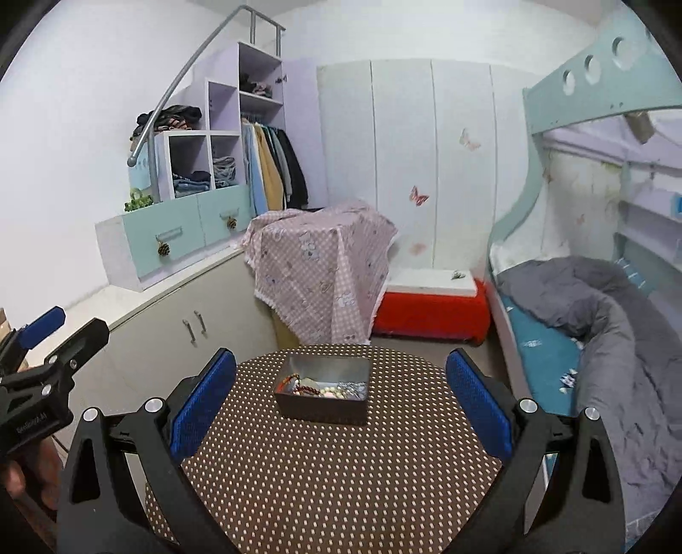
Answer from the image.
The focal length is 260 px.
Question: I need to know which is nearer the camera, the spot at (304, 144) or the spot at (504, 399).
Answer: spot at (504, 399)

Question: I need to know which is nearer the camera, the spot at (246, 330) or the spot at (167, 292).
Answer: spot at (167, 292)

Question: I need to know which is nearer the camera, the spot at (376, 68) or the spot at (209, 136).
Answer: spot at (209, 136)

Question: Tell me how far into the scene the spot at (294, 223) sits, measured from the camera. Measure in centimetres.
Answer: 123

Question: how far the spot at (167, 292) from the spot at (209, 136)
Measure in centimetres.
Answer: 72

